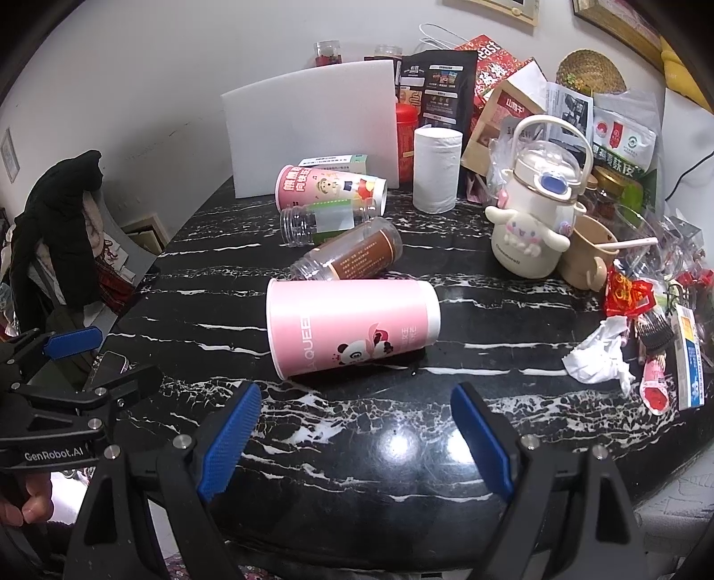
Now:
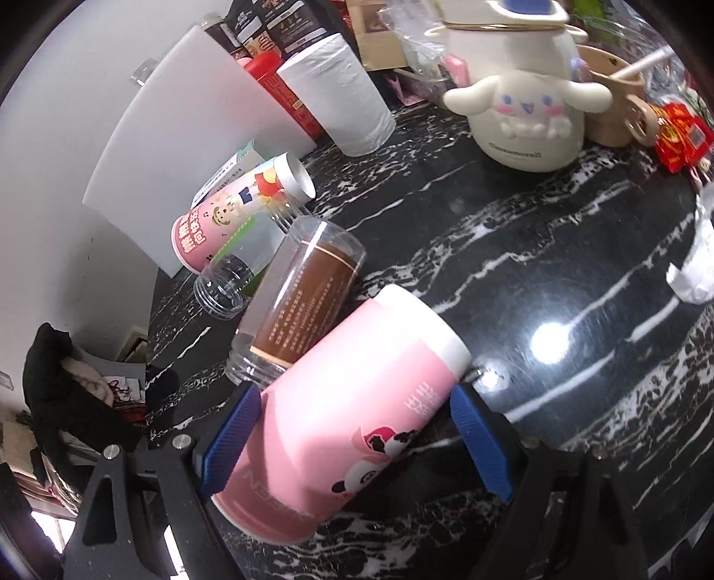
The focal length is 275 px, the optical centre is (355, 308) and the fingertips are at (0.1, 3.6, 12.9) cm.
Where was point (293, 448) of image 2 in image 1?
[332, 314]
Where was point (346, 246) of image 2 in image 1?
[397, 248]
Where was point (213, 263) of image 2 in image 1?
[298, 209]
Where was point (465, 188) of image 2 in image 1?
[470, 261]
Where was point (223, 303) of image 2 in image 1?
[295, 234]
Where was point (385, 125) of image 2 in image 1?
[448, 203]
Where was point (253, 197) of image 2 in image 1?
[351, 190]
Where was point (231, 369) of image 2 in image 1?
[302, 266]
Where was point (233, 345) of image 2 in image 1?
[310, 255]
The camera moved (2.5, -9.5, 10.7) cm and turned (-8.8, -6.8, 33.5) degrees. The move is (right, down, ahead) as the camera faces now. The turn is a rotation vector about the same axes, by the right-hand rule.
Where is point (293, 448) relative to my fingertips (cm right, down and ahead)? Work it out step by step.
Same point in image 1: (332, 314)
Lens distortion: too large to triangulate
Estimated depth ~ 10.1 cm
Right of the camera ~ -2.6 cm
Down from the camera ~ 5.8 cm
Offset = (right, down, depth) - fingertips = (-2.6, 5.8, 10.1) - (0.1, 3.6, 12.9) = (-2.7, 2.2, -2.8) cm
Would closing now pinch that exact spot? maybe
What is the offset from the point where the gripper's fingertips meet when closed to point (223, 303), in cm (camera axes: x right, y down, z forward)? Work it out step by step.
Same point in image 1: (295, 234)
Lens distortion: small
Corrected for the turn = (295, 234) rotated by (8.8, 6.8, -33.5) degrees = (282, 230)
Shift in y = 230 - 303 = -73 px
Pixels from centre = 230 - 308 = -78 px
Depth = (focal length * move down - pixels from centre * move ahead) / shift = (275 * (-9.5) - (-78) * 10.7) / (-73) = (-2612.5 - (-834.6)) / (-73) = -1777.9 / (-73) = 24.4 cm
Right of the camera ~ -12.7 cm
Down from the camera ~ -0.5 cm
Offset = (right, down, depth) - fingertips = (-12.7, -0.5, 24.4) - (0.1, 3.6, 12.9) = (-12.8, -4.1, 11.5) cm
Would closing now pinch that exact spot? no
